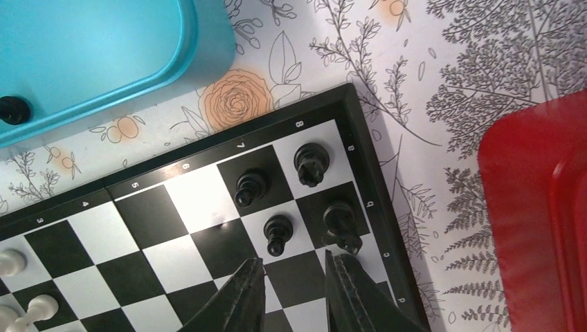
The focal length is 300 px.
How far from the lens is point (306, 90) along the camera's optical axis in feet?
0.514

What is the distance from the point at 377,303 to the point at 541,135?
0.374ft

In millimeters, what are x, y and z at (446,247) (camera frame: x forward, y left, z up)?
(177, -91, -47)

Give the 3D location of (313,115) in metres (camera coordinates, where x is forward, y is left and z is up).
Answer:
(0.144, -0.009, 0.026)

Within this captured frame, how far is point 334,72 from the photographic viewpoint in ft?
0.503

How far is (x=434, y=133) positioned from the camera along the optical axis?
159 mm

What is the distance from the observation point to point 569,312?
4.86 inches

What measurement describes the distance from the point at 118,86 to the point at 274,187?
102mm

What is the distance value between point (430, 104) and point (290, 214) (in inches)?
3.68

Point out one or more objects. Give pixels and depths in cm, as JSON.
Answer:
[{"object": "teal tray", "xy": [104, 48], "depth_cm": 15.5}, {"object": "board", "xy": [208, 242], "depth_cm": 16.7}, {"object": "black knight", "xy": [341, 225], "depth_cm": 13.9}]

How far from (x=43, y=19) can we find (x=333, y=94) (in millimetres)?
155

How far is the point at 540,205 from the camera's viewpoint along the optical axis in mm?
119

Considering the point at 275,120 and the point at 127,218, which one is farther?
the point at 127,218

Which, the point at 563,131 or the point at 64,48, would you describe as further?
the point at 64,48

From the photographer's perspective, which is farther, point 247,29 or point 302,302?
point 302,302

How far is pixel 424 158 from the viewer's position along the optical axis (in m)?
0.163

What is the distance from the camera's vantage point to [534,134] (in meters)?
0.127

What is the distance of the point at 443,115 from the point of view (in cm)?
15.6
